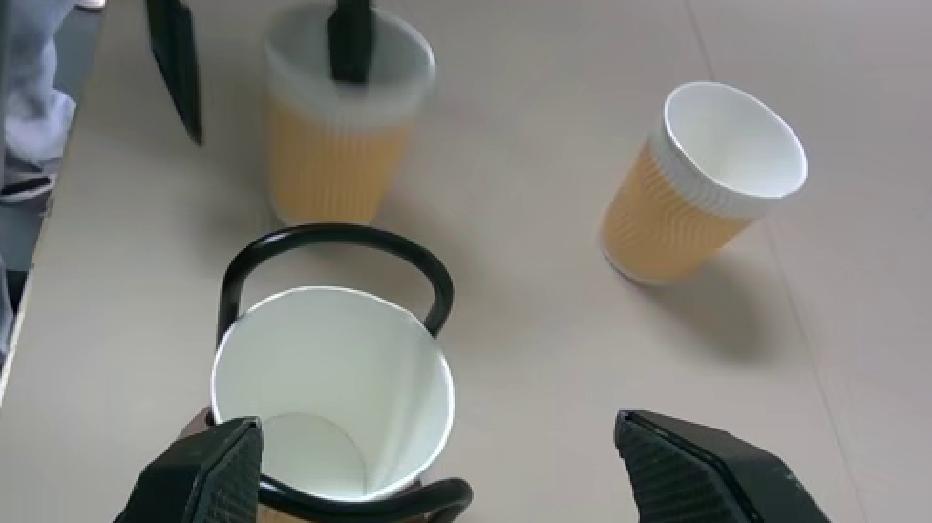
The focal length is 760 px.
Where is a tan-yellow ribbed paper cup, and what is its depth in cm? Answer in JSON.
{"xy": [722, 159], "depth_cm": 36.2}
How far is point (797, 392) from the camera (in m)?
0.375
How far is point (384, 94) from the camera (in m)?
0.298
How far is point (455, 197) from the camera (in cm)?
39.0
